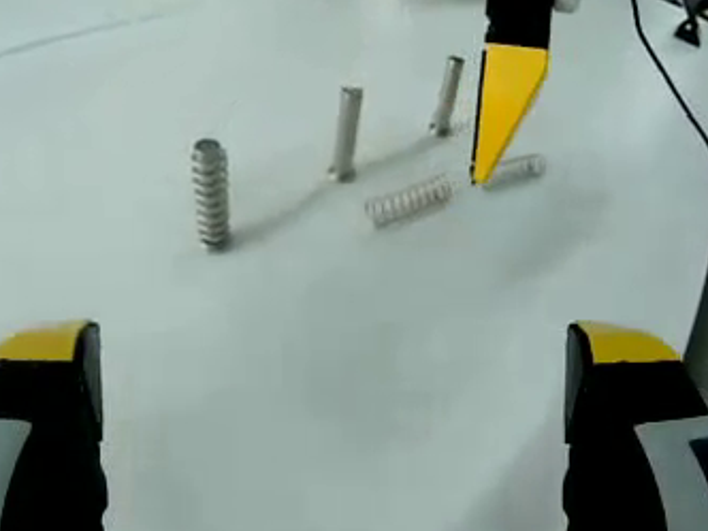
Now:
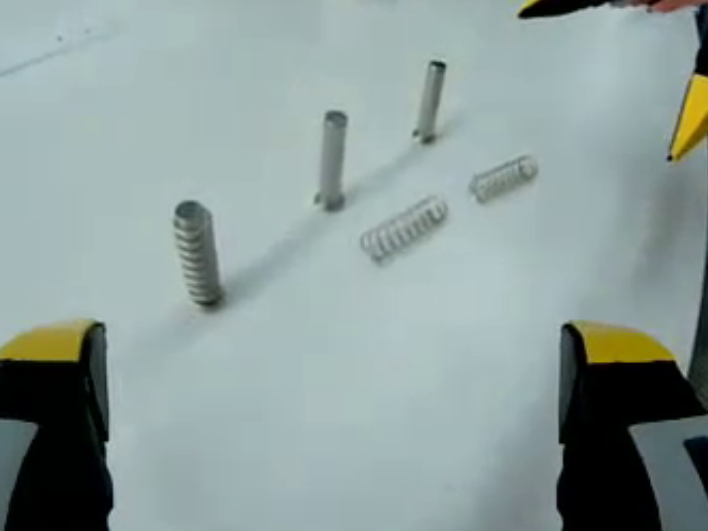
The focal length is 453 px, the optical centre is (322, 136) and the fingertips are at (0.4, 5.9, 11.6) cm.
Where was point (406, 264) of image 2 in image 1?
[408, 235]
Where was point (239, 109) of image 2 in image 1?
[269, 90]
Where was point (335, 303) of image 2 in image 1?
[335, 259]
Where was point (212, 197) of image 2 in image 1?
[230, 144]
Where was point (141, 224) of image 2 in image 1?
[158, 184]
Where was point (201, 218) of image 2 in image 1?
[218, 156]
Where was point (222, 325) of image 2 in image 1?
[229, 266]
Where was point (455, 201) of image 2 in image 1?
[460, 185]
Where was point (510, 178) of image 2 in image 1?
[517, 172]
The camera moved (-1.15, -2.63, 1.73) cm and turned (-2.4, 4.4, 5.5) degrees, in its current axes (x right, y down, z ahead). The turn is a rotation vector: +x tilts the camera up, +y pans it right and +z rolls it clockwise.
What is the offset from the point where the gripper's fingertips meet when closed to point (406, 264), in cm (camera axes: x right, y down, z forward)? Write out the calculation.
Match in image 1: (408, 235)
Lens distortion: small
Corrected for the turn = (408, 235) rotated by (2.4, -4.4, -5.5) degrees = (380, 207)
Shift in y = 207 - 264 = -57 px
Pixels from centre = 207 - 136 = 71 px
Depth = (focal length × move down - pixels from centre × move ahead) / shift = (453 × (-2.63) - 71 × 1.73) / (-57) = (-1191.39 - 122.83) / (-57) = -1314.22 / (-57) = 23.1 cm
Right of the camera ≈ 4.5 cm
Down from the camera ≈ 6.8 cm
From the fingertips = (right, down, depth) - fingertips = (4.5, 6.8, 23.1) - (0.4, 5.9, 11.6) = (4.1, 0.9, 11.5) cm
Between the fingers? no
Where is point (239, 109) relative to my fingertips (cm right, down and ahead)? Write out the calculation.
Match in image 1: (269, 90)
Lens distortion: small
Corrected for the turn = (269, 90) rotated by (2.4, -4.4, -5.5) degrees = (228, 77)
Shift in y = 77 - 109 = -32 px
Pixels from centre = 77 - 136 = -59 px
Depth = (focal length × move down - pixels from centre × move ahead) / shift = (453 × (-2.63) - (-59) × 1.73) / (-32) = (-1191.39 - (-102.07)) / (-32) = -1089.32 / (-32) = 34.0 cm
Right of the camera = (x - centre x) × depth / focal length = (239 - 322) × 34.0 / 453 = -6.2 cm
Down from the camera = (y - centre y) × depth / focal length = (109 - 136) × 34.0 / 453 = -2.0 cm
From the fingertips = (right, down, depth) - fingertips = (-6.2, -2.0, 34.0) - (0.4, 5.9, 11.6) = (-6.6, -7.9, 22.4) cm
Between the fingers? no
